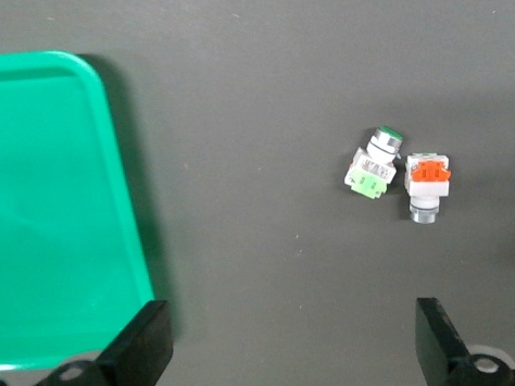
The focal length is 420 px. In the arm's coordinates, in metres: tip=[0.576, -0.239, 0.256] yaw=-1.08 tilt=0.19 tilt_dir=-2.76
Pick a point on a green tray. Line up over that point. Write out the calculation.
Green tray: at (61, 279)
Spot straight below the gripper: (315, 158)
Gap right in the picture ~ -0.283 m
Gap up in the picture ~ -0.133 m
Picture right, in the arm's axes = (cos(yaw), sin(yaw)) = (cos(-1.08), sin(-1.08)) = (0.471, -0.882)
Picture up, in the arm's axes = (-sin(yaw), cos(yaw)) = (0.882, 0.471)
Move = gap right * picture right + gap up * picture up = -0.283 * (0.471, -0.882) + (-0.133) * (0.882, 0.471) = (-0.251, 0.187) m
New position = tip + move = (0.576, -0.239) + (-0.251, 0.187) = (0.325, -0.052) m
Distance to move = sqrt((-0.251)**2 + 0.187**2) = 0.313 m
Lined up already (within 0.02 m)? 0.313 >= 0.02, so no
